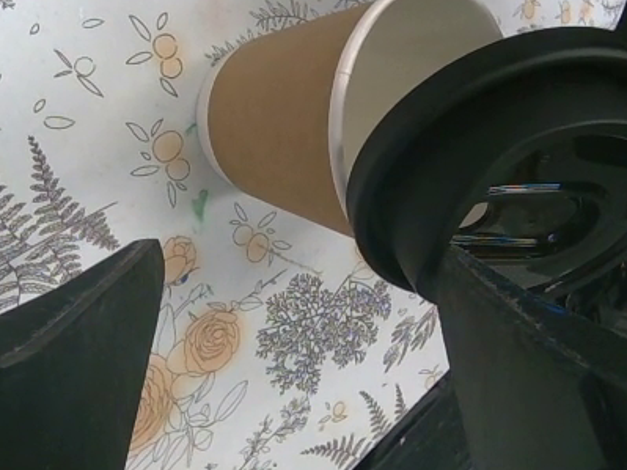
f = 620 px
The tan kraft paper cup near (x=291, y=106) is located two inches from the end effector's fingertips.
